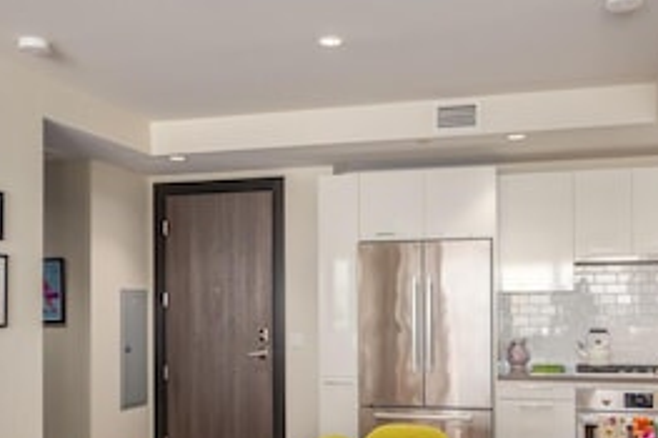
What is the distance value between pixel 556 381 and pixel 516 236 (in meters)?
1.04

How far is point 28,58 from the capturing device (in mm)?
3963

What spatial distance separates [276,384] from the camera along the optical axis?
5.75 meters

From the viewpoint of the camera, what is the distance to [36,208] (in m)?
4.11

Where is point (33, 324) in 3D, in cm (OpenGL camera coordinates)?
(-158, -57, -402)

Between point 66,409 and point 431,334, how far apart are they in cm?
274

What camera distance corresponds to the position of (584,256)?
5.08 metres

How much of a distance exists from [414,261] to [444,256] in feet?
0.67

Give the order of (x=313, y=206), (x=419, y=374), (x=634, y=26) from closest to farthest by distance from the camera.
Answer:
(x=634, y=26) < (x=419, y=374) < (x=313, y=206)

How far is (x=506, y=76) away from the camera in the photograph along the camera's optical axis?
4.27m

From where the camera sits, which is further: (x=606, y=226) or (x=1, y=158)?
(x=606, y=226)

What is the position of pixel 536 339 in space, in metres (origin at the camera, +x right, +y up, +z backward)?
(1.51, -0.89, -5.43)

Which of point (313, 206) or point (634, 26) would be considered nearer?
point (634, 26)

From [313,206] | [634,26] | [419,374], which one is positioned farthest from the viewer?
[313,206]

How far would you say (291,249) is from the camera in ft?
19.3

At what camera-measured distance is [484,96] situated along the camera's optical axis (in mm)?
4672

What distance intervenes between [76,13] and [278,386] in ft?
10.8

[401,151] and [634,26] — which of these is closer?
[634,26]

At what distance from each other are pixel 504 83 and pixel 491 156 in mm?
1031

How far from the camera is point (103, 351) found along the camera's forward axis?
5.53 meters

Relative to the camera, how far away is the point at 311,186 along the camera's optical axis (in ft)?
19.3

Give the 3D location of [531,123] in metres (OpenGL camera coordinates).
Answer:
(1.22, 0.55, -4.60)

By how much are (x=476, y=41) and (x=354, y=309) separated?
7.20 ft
